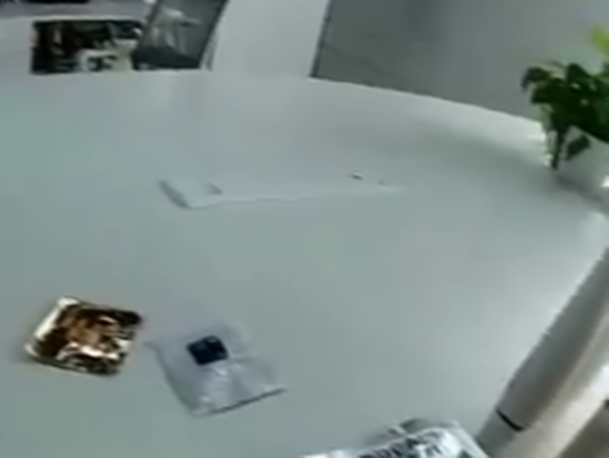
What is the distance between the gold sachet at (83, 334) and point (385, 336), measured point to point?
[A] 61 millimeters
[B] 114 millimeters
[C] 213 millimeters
[C] 213 millimeters
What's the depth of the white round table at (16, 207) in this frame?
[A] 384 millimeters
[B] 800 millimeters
[A] 384 millimeters
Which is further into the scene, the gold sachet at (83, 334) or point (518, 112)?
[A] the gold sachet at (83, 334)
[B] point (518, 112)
[B] point (518, 112)
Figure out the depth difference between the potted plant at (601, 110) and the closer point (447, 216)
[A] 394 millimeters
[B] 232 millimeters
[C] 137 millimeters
[B] 232 millimeters
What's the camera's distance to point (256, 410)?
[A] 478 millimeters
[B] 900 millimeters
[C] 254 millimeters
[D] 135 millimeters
[C] 254 millimeters
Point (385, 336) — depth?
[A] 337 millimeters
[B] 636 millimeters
[A] 337 millimeters
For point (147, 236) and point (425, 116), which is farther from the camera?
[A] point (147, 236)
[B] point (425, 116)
[B] point (425, 116)
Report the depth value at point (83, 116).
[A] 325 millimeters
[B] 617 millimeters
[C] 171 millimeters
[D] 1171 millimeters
[B] 617 millimeters
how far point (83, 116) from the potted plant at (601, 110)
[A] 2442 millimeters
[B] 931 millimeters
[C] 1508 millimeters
[B] 931 millimeters
